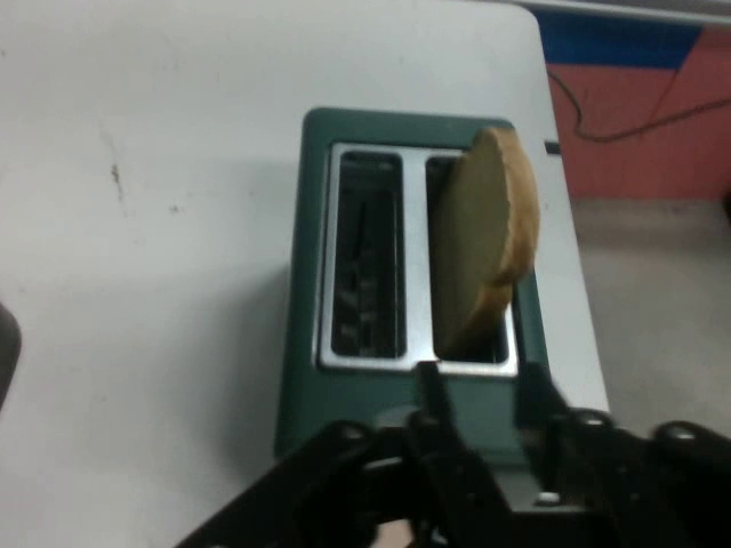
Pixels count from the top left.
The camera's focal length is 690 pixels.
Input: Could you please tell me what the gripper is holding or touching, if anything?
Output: The gripper doesn't appear to be holding anything.
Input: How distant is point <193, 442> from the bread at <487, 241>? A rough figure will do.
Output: Straight line: 241mm.
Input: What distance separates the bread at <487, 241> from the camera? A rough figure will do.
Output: Close to 325mm.
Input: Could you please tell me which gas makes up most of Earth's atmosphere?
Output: Nitrogen
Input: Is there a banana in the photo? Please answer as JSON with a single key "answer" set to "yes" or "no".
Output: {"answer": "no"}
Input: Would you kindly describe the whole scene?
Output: A dark green two-slot toaster sits on a white, slightly scuffed tabletop, with a slice of bread standing in its right slot and the left slot empty. Black gripper parts are blurred at the bottom of the view. Beyond the table's right edge there are red and blue surfaces, a dark cable and a greyish floor.
